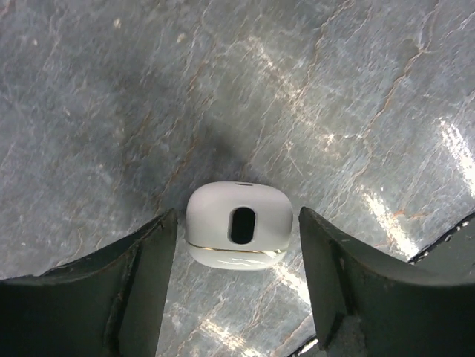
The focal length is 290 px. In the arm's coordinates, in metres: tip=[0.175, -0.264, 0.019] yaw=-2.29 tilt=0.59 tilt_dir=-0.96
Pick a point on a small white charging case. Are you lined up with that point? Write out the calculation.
Small white charging case: at (238, 221)
Spot straight below the gripper: (238, 216)
Gap right in the image ≈ -0.002 m
Gap up in the image ≈ 0.002 m
Image right, in the arm's axes = (cos(yaw), sin(yaw)) = (cos(-2.29), sin(-2.29)) = (-0.659, -0.752)
Image up, in the arm's axes = (-sin(yaw), cos(yaw)) = (0.752, -0.659)
Move = gap right · image right + gap up · image up = -0.002 · (-0.659, -0.752) + 0.002 · (0.752, -0.659) = (0.003, 0.000) m
Target = tip + move = (0.175, -0.264) + (0.003, 0.000) = (0.178, -0.264) m
Distance to move = √(0.003² + 0.000²) = 0.003 m
Lined up (within 0.02 m)? 0.003 < 0.02, so yes
